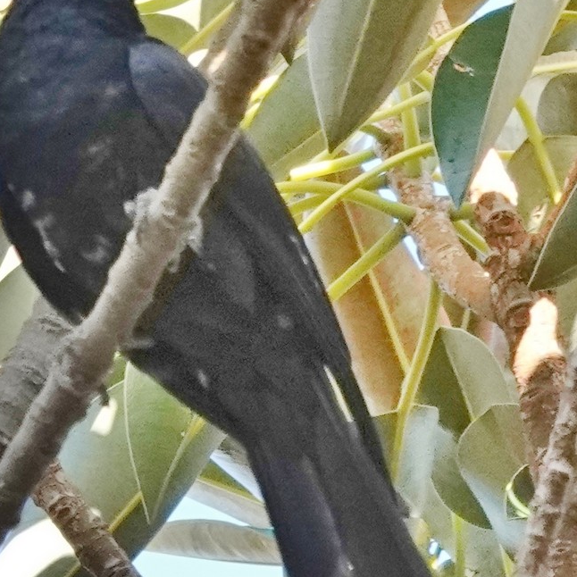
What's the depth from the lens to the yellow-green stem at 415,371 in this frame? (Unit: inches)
34.7
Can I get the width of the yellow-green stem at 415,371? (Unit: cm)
0.6
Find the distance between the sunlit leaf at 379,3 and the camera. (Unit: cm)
80.5
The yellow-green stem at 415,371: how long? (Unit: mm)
86
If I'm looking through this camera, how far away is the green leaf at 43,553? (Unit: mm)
887
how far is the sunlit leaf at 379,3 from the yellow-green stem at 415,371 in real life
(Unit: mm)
167
